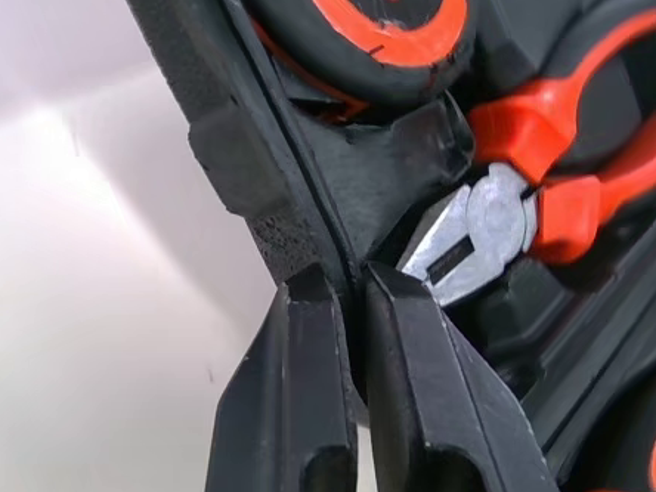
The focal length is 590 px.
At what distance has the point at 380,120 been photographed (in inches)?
4.42

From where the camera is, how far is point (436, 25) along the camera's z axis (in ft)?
0.360

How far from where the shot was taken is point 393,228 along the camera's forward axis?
0.114 m

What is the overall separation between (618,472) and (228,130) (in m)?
0.115

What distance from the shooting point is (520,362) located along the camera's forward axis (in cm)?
13.0

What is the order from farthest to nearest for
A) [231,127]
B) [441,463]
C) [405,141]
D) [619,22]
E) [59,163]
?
[59,163], [619,22], [405,141], [231,127], [441,463]

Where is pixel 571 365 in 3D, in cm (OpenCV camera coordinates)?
(5.5, 2.7, 13.3)

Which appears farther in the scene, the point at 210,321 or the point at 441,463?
the point at 210,321

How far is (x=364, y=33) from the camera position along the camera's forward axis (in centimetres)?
9.9

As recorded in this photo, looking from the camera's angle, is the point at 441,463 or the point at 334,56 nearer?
the point at 441,463

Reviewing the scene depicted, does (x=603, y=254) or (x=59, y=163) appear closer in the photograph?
(x=603, y=254)

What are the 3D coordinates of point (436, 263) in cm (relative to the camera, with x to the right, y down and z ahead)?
(2.1, 0.3, 11.6)

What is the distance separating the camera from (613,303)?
0.468 ft

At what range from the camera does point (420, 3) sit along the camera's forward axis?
107mm

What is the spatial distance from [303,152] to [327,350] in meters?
0.035

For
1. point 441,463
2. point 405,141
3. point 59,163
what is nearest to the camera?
point 441,463

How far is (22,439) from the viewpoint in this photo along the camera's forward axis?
140mm

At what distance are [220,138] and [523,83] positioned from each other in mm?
73

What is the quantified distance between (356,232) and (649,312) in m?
0.087

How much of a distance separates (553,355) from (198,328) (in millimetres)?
96

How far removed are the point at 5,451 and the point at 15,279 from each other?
5.4 cm

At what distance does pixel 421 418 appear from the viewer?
63 mm

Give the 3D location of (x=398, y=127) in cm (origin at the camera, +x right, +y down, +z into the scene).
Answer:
(1.4, -2.3, 11.5)
